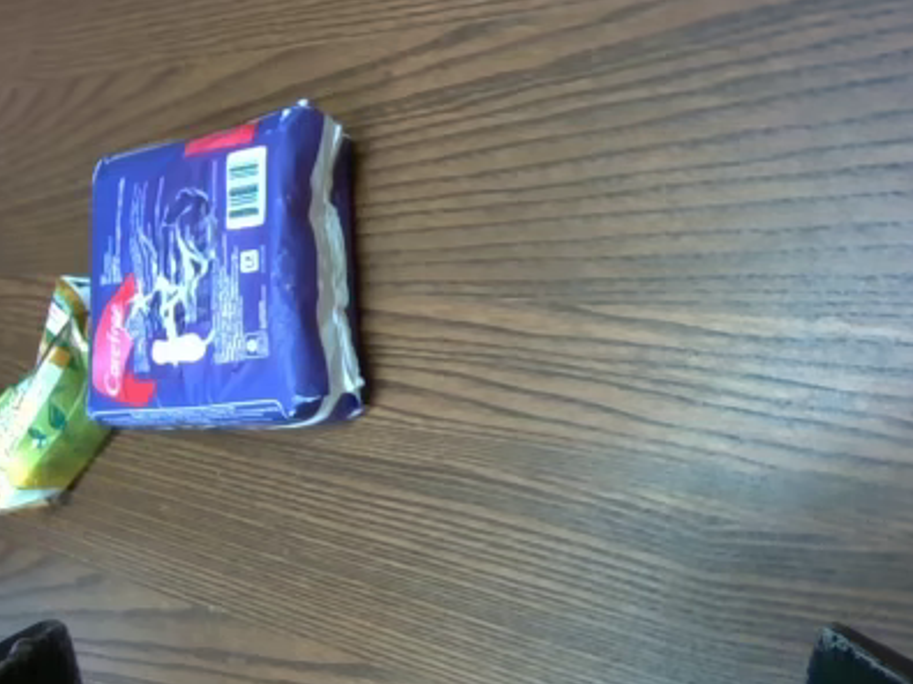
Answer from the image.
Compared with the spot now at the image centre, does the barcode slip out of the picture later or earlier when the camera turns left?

Later.

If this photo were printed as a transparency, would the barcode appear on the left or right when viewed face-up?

Left.

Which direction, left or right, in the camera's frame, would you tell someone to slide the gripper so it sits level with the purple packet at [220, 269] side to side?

Left.

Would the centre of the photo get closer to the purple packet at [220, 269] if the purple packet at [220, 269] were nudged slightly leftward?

No.

